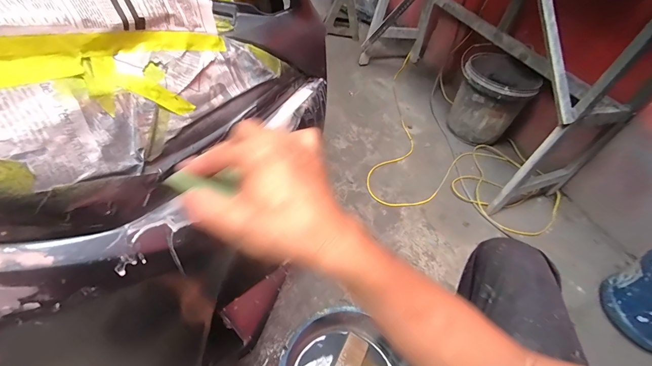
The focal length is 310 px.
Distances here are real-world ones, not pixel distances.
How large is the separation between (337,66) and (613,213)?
136.3 cm

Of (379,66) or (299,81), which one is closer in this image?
(299,81)

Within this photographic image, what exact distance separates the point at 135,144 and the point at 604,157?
4.689 feet

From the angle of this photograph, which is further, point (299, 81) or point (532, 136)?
point (532, 136)

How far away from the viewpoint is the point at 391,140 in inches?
56.80

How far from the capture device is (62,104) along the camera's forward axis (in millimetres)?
227

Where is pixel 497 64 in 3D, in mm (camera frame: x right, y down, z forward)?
(775, -535, 1395)

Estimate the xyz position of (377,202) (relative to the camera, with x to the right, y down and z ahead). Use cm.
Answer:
(19.6, 7.6, 117.8)

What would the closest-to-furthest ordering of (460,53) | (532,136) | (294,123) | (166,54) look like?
1. (166,54)
2. (294,123)
3. (532,136)
4. (460,53)

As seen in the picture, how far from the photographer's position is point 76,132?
9.15 inches

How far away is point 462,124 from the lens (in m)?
1.453

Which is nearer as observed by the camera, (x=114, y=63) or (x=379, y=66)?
(x=114, y=63)

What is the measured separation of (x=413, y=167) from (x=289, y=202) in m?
1.164

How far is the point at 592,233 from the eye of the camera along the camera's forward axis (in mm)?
1158

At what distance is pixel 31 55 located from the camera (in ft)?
0.728

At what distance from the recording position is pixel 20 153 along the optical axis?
203 mm

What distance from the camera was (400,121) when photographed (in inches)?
62.33

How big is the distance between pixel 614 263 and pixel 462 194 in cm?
54.5

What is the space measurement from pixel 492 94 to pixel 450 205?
496mm

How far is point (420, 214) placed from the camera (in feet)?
3.808

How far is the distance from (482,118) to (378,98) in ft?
1.795

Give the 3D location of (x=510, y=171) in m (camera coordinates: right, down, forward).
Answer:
(0.819, -0.051, 1.370)

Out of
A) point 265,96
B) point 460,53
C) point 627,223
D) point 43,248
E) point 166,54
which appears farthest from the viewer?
point 460,53
